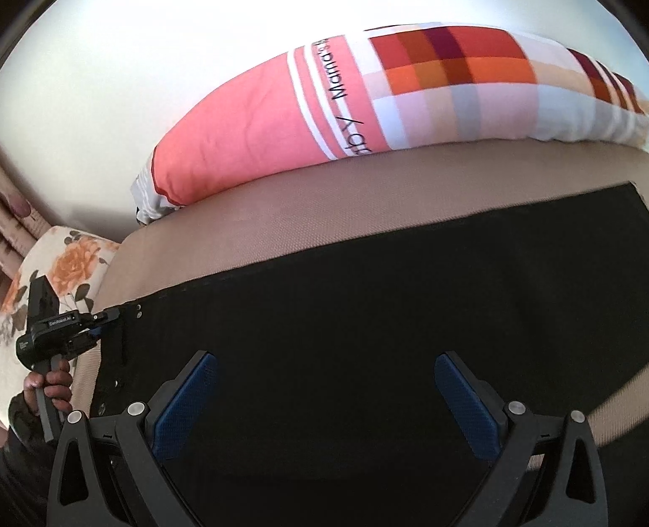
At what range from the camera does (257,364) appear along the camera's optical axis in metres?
0.184

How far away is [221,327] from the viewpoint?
0.217m

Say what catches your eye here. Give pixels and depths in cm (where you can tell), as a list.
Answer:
- beige mattress (327, 211): 26.1 cm
- floral pillow (71, 261)

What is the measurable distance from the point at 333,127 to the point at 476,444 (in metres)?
0.286

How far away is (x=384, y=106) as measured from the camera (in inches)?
8.73

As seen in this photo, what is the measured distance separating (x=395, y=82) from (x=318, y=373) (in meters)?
0.267

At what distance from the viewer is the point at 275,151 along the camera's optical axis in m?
0.293

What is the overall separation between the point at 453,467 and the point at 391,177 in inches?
10.30

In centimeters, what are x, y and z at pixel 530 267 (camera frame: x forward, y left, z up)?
(15.0, -15.5, -0.1)

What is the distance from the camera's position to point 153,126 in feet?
1.144

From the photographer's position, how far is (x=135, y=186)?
41.8 cm

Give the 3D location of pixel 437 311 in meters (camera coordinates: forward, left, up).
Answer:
(0.162, -0.077, -0.032)

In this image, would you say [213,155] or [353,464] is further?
[213,155]

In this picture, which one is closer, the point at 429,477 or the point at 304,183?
the point at 429,477

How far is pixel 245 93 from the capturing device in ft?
0.854

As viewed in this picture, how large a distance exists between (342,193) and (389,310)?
5.72 inches

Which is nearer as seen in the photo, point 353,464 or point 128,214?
point 353,464

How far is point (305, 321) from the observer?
19.3cm
